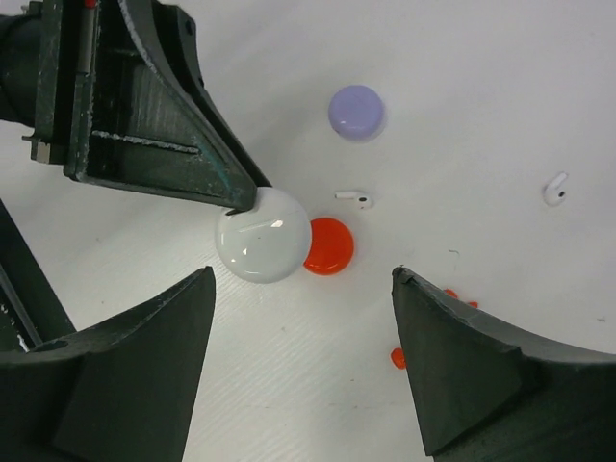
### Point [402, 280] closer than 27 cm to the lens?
yes

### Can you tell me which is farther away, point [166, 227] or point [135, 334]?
point [166, 227]

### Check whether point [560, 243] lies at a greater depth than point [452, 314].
yes

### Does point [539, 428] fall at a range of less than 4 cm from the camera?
no

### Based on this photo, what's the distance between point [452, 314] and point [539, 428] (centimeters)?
3.6 cm

